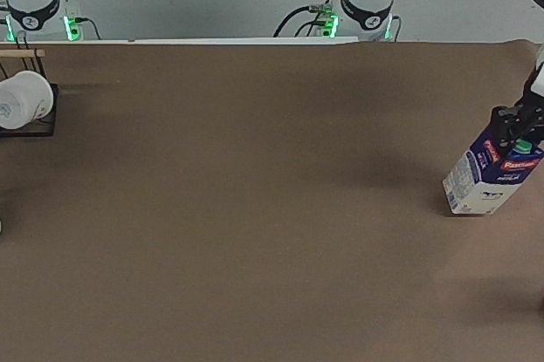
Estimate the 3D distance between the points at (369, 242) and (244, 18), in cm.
123.6
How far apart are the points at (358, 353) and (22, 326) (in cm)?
53.7
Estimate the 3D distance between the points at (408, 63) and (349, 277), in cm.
55.1
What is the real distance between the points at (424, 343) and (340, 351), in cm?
13.9
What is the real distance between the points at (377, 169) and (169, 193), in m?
0.408
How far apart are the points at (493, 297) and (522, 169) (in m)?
0.227
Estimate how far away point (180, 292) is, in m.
0.900
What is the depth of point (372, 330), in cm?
86.8
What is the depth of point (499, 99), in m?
1.163
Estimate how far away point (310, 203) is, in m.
1.006
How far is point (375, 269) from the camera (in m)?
0.930
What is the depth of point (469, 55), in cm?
124.2
